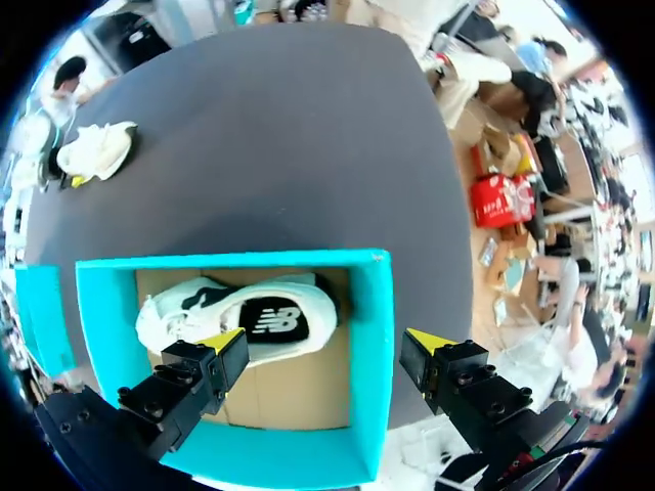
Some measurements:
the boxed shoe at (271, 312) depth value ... 24.6 cm
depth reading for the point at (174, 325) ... 19.1 cm
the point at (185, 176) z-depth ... 28.7 cm
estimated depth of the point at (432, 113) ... 34.6 cm
